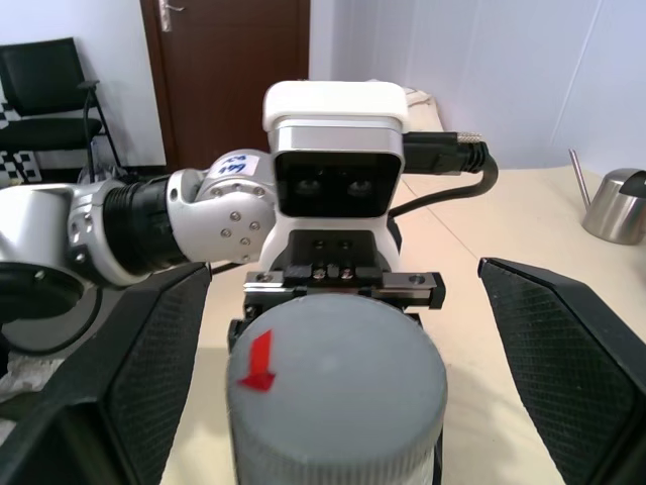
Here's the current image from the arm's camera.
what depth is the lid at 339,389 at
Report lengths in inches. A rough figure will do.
3 inches
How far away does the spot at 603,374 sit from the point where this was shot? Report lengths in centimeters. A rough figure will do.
6 centimeters
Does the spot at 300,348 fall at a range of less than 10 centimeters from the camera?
yes
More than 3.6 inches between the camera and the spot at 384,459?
no
